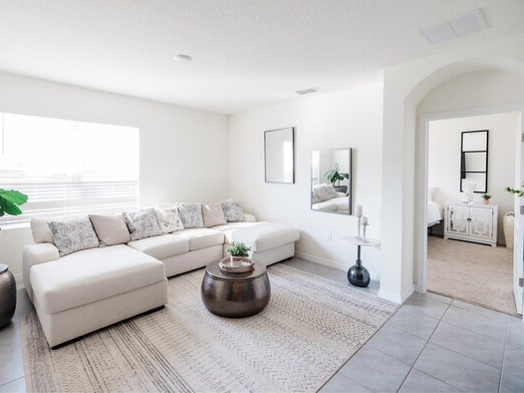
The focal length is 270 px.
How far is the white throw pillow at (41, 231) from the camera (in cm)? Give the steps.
Endpoints: (41, 218), (41, 243)
Physical size ≈ 28.4 cm
Size in the image = 243 − 218 = 25 px
Depth = focal length × physical size / size in the image = 270 × 28.4 / 25 = 306.7 cm
